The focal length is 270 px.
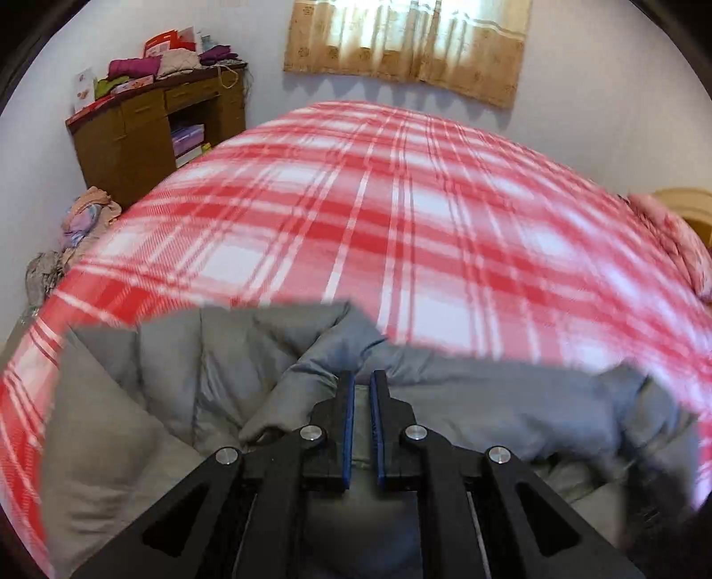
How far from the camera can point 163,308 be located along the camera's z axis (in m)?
0.15

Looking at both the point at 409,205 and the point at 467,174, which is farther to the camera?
the point at 467,174

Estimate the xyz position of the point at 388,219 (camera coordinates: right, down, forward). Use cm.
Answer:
(2.7, -8.0, 24.4)

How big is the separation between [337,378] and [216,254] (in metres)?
0.15

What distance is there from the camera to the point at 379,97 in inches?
52.91

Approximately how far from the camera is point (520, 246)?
255 millimetres

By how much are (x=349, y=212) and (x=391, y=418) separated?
20.2cm

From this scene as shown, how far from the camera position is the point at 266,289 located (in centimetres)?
17.3

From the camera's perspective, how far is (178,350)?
0.10 m

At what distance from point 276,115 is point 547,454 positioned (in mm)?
2088

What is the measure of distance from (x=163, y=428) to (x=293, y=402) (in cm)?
6.1

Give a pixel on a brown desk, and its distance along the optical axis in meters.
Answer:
(155, 129), 0.803 meters

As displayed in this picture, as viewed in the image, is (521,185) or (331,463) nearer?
(331,463)

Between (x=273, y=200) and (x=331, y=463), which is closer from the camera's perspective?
(x=331, y=463)

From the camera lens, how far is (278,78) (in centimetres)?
128.8

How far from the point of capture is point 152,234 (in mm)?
201

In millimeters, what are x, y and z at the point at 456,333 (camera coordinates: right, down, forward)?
(64, 18, 170)

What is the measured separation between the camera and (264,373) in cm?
11.1
